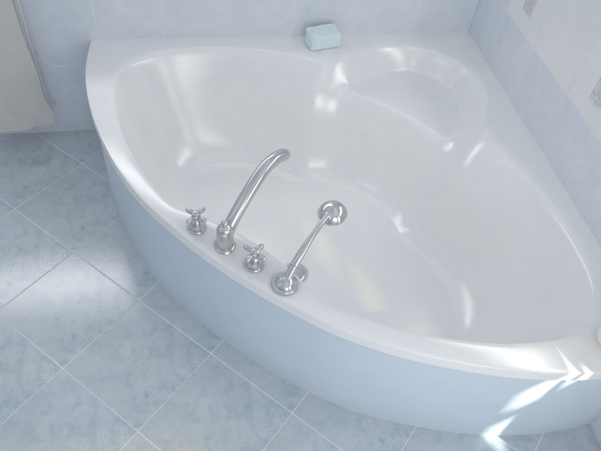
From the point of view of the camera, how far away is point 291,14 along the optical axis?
233 centimetres

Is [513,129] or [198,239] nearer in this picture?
[198,239]

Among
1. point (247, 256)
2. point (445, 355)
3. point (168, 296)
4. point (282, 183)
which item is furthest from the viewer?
point (282, 183)

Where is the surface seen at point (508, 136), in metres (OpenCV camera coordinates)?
(0.73, -0.31, 2.11)

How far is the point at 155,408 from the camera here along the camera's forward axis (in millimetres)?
1804

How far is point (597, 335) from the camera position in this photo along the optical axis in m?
1.56

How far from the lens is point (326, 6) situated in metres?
2.33

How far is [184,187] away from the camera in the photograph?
2379mm

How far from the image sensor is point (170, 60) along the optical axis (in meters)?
2.28

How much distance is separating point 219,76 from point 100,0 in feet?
1.68

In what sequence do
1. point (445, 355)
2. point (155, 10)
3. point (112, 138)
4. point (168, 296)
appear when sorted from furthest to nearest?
point (155, 10) → point (168, 296) → point (112, 138) → point (445, 355)

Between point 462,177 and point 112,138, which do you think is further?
point 462,177

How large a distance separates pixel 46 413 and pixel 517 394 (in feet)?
4.51

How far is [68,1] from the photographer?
7.02 feet

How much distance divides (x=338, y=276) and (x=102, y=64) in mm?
1167

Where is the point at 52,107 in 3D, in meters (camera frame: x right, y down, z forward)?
(-1.04, -0.50, 2.47)

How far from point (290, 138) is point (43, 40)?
1018mm

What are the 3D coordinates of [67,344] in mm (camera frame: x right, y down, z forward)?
(-765, 391, 1914)

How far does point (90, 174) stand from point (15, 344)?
79 cm

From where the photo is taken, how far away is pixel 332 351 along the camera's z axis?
165cm

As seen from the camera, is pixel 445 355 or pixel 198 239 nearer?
pixel 445 355

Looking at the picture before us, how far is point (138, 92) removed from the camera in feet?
7.36

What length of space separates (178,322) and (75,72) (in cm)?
112
